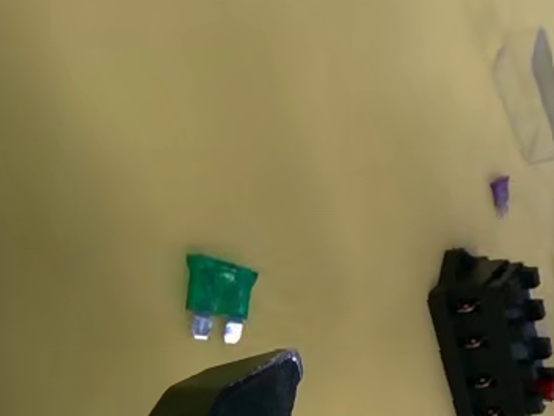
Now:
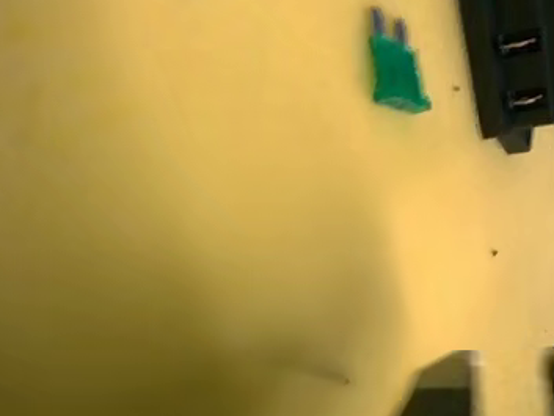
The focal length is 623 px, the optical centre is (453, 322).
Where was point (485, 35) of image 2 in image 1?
[460, 380]
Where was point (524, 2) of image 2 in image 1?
[486, 358]
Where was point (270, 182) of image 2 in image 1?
out of view
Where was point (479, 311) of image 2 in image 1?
out of view
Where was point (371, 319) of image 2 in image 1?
out of view
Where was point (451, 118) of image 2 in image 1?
out of view
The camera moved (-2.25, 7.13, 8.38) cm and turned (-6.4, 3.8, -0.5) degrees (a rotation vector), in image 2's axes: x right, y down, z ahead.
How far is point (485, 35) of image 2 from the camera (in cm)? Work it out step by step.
Match in image 1: (460, 380)
Lens distortion: small
Corrected for the turn = (460, 380) rotated by (6.4, -3.8, 0.5) degrees = (418, 310)
Disparity in y = 310 - 35 = 275 px
Pixels from centre = 310 - 322 = -12 px
Depth = (focal length · move down - pixels from centre · move ahead) / disparity = (623 · 7.13 - (-12) · 8.38) / 275 = (4441.99 - (-100.56)) / 275 = 4542.55 / 275 = 16.5 cm
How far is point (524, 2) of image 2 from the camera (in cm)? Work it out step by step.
Match in image 1: (486, 358)
Lens distortion: small
Corrected for the turn = (486, 358) rotated by (6.4, -3.8, 0.5) degrees = (445, 288)
Disparity in y = 288 - 2 = 286 px
Pixels from centre = 288 - 322 = -34 px
Depth = (focal length · move down - pixels from centre · move ahead) / disparity = (623 · 7.13 - (-34) · 8.38) / 286 = (4441.99 - (-284.92)) / 286 = 4726.91 / 286 = 16.5 cm
